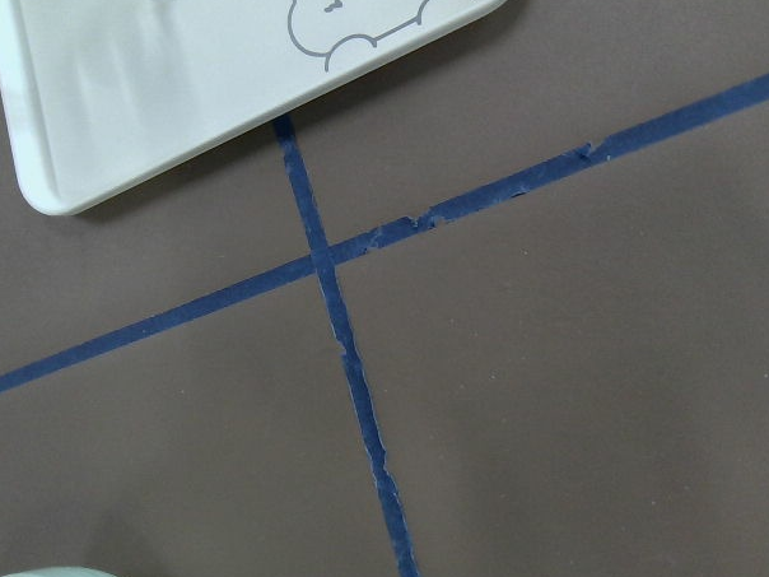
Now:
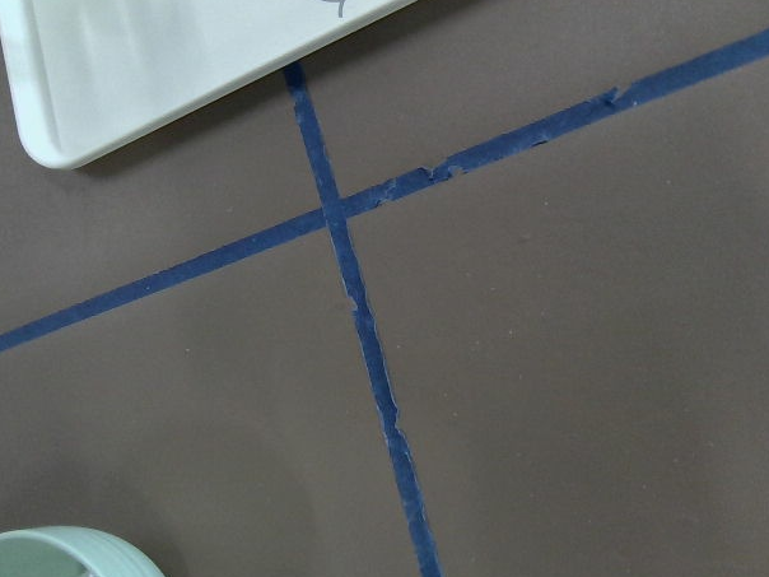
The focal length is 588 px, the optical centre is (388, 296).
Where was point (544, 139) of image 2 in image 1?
[522, 191]
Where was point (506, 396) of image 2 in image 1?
[490, 440]
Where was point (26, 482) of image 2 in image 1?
[26, 520]
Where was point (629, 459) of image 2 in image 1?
[609, 501]
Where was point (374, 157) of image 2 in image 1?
[361, 206]
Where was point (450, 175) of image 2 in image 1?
[433, 224]
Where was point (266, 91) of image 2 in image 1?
[257, 141]
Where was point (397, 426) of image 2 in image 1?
[386, 467]
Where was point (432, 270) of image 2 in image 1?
[417, 316]
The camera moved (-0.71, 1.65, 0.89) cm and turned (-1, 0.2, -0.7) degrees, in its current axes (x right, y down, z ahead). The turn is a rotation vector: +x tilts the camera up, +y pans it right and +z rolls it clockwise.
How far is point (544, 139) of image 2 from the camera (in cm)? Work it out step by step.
Match in image 1: (522, 191)
Lens distortion: small
Without the rotation = (522, 191) rotated by (1, -0.2, 0.7) degrees = (522, 182)
Shift in y = 182 − 139 = 43 px
Pixels from centre = 182 − 296 = -114 px
Depth = (focal length × move down − pixels from centre × move ahead) / shift = (588 × 1.65 − (-114) × 0.89) / 43 = (970.2 − (-101.46)) / 43 = 1071.66 / 43 = 24.9 cm
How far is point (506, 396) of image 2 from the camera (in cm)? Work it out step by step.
Match in image 1: (490, 440)
Lens distortion: small
Without the rotation = (490, 440) rotated by (1, -0.2, 0.7) degrees = (486, 430)
Shift in y = 430 − 396 = 34 px
Pixels from centre = 430 − 296 = 134 px
Depth = (focal length × move down − pixels from centre × move ahead) / shift = (588 × 1.65 − 134 × 0.89) / 34 = (970.2 − 119.26) / 34 = 850.94 / 34 = 25.0 cm
